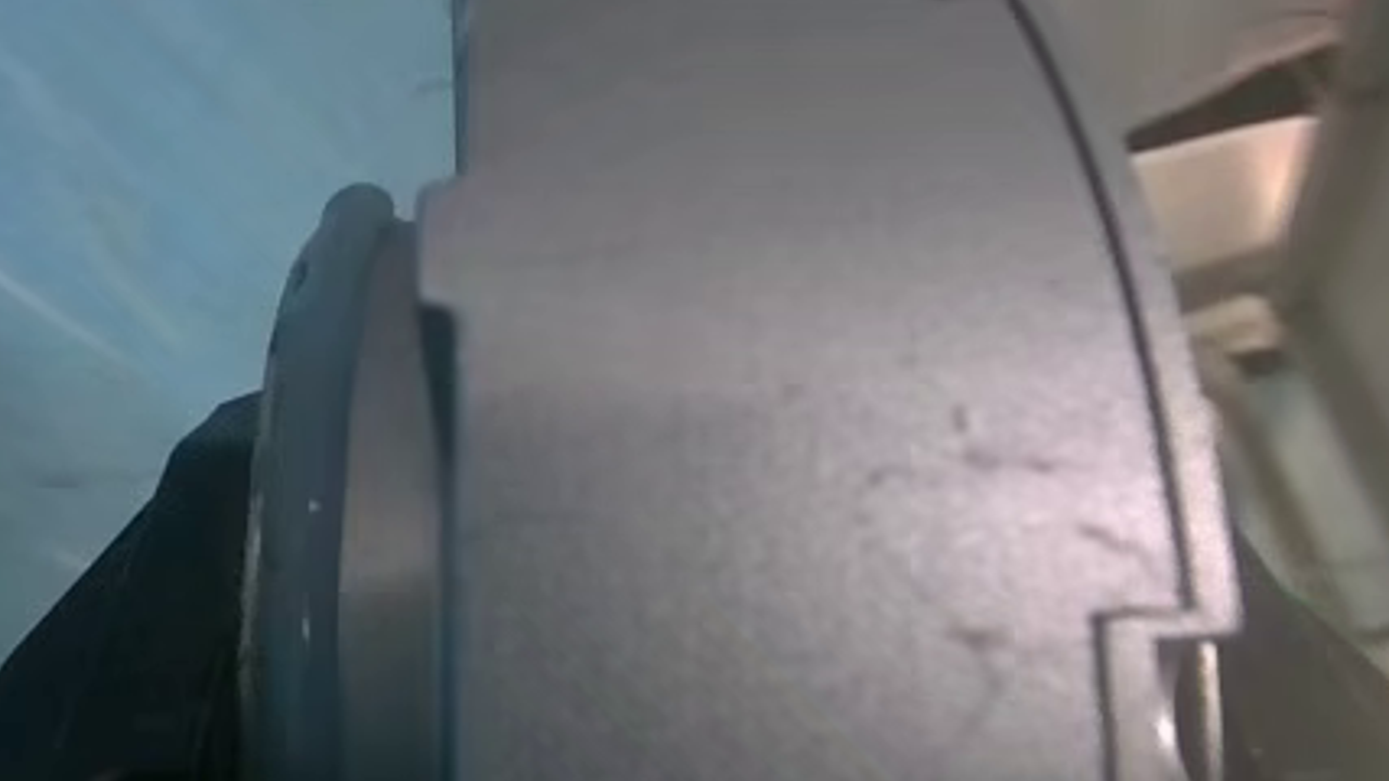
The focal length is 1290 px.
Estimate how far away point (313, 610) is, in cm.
6.1
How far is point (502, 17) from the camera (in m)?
0.070
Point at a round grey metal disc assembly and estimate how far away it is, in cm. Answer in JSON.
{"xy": [759, 558], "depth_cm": 5.8}
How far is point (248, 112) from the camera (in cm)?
26.5
